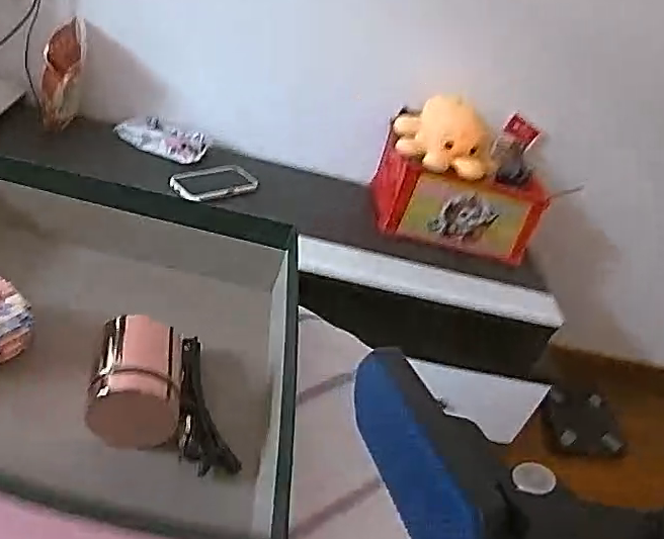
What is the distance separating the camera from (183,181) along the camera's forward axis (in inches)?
44.85

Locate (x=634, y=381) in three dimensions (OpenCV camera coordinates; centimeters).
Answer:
(98.1, 36.8, 180.7)

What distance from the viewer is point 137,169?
1.125 meters

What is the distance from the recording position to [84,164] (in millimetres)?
1086

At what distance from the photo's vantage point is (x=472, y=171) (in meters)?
1.151

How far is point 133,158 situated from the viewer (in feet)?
3.787

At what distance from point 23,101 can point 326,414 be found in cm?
117.1

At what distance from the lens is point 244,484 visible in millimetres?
294

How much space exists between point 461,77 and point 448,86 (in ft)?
0.110

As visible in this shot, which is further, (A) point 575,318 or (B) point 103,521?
(A) point 575,318

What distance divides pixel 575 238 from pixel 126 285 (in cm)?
136.4

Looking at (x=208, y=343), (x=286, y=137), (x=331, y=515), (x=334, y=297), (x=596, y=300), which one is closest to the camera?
(x=331, y=515)

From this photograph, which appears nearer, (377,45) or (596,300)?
(377,45)

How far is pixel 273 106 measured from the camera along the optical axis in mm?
1283

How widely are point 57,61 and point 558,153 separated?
3.663 feet

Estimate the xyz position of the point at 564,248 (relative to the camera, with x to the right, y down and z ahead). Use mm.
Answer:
(603, -39, 1529)

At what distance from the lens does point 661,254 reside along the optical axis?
1563mm

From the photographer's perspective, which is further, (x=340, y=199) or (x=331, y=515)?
(x=340, y=199)

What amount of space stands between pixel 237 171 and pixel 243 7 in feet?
1.093

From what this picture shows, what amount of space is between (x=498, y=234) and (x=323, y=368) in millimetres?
934

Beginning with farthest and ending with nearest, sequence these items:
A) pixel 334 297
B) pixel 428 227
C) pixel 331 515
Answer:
1. pixel 428 227
2. pixel 334 297
3. pixel 331 515

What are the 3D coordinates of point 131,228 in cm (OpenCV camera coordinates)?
(-13.2, -2.7, 39.6)

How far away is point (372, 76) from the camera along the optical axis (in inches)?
49.61
